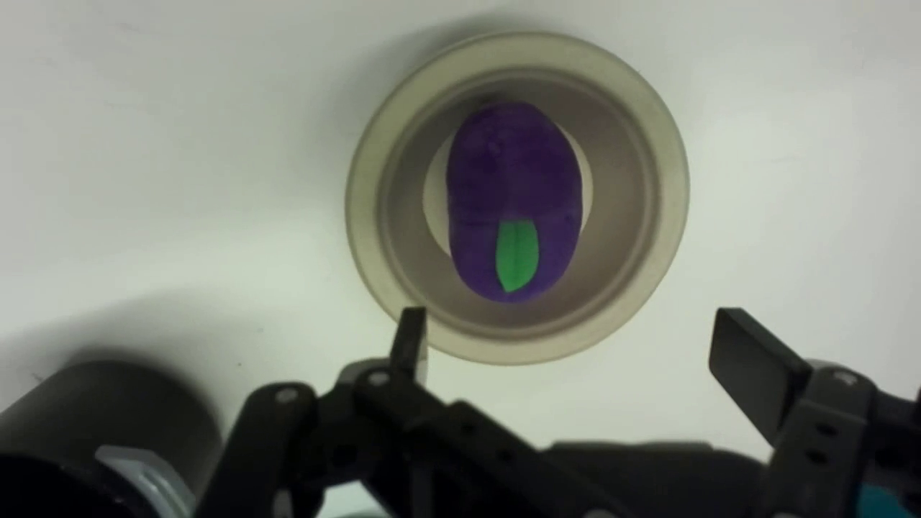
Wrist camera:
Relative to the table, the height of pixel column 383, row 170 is 3.4 centimetres.
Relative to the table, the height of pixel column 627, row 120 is 3.4 centimetres.
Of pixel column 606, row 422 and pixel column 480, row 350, pixel column 480, row 350 is higher.
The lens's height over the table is 26.6 centimetres.
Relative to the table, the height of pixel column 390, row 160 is 3.3 centimetres.
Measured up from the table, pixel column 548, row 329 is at 3.8 centimetres.
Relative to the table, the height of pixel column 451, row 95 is 3.2 centimetres.
